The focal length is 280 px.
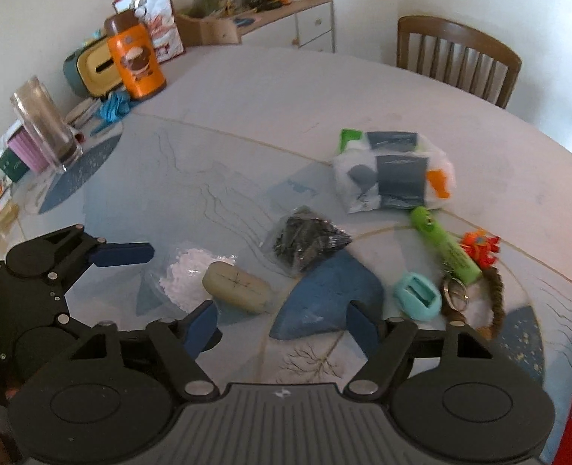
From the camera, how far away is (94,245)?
180 millimetres

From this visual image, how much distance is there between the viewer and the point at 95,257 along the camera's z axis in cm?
17.9

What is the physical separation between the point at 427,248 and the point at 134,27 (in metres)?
0.562

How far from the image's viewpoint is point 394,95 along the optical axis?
0.363 meters

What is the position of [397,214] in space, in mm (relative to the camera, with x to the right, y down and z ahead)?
(104, -17, 246)

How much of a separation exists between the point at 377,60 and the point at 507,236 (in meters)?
1.076

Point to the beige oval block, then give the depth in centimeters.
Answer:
(236, 286), 19.3 centimeters

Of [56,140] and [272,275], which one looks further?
[56,140]

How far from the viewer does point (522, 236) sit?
21.4cm

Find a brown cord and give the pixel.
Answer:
(495, 294)

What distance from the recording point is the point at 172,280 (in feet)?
0.690

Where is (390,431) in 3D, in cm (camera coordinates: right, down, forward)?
(2.0, 3.8, 4.0)

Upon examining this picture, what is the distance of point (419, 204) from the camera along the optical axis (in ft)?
0.774

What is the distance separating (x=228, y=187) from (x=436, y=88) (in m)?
0.379

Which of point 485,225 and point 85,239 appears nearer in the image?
point 85,239

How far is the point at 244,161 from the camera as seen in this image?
30.8 centimetres

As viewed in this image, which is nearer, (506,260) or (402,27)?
(506,260)

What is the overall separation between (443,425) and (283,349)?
162 mm

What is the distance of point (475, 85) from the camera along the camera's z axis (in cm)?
73.8

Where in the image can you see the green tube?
(447, 247)
